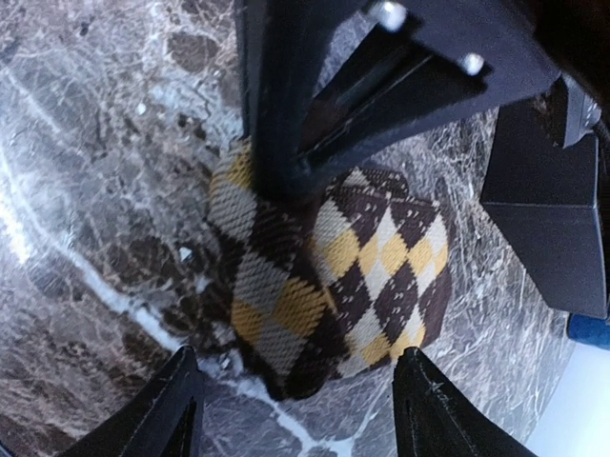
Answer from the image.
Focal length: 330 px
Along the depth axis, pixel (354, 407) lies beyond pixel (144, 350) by 0.05 metres.
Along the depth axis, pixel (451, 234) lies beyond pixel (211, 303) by 0.06 metres.
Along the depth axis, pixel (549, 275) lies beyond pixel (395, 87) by 0.15 metres.
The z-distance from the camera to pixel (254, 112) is 0.06 metres.
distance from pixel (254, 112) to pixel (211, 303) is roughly 0.07 metres
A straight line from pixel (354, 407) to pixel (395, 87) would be 0.14 metres long.
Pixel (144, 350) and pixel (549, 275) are 0.30 metres apart.
